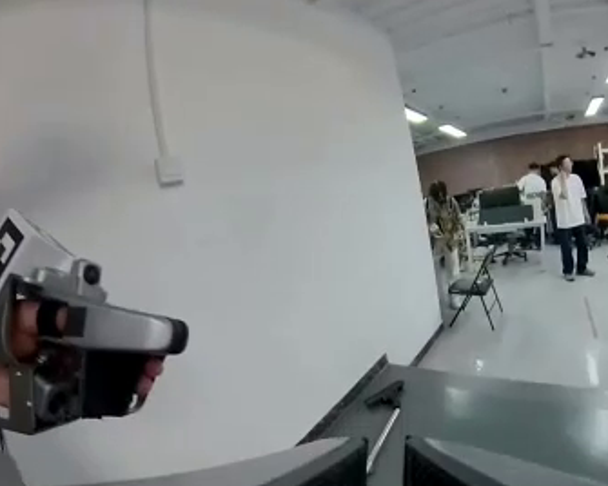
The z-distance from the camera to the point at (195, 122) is 108.6 cm.
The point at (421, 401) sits 117.4 cm from the camera.
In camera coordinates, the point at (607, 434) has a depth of 46.6 cm.
